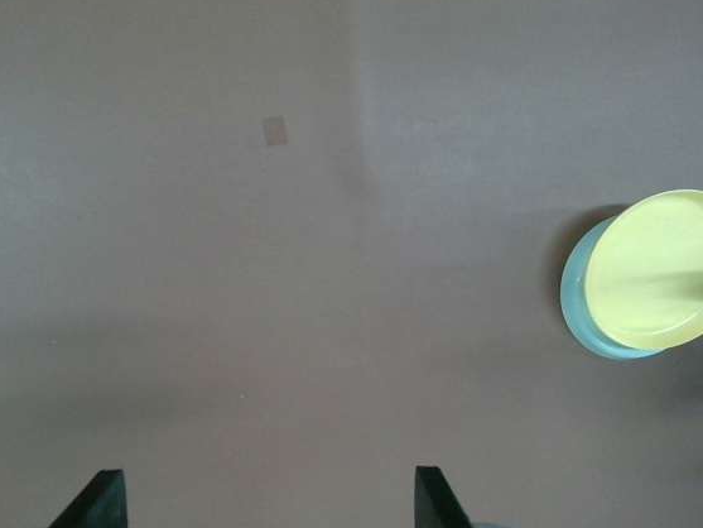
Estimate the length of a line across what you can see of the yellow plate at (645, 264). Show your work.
Real size ≈ 17.6 cm
Opposite edges: (643, 201), (643, 348)
Size in the image = 348 - 201 = 147 px
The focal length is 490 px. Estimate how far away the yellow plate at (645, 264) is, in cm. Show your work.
Distance = focal length * real size / size in the image = 490 * 17.6 / 147 = 58.7 cm
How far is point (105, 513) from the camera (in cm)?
13.5
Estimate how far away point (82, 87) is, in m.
0.52
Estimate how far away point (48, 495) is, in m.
0.58
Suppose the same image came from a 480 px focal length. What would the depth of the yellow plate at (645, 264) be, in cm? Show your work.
Distance = focal length * real size / size in the image = 480 * 17.6 / 147 = 57.5 cm
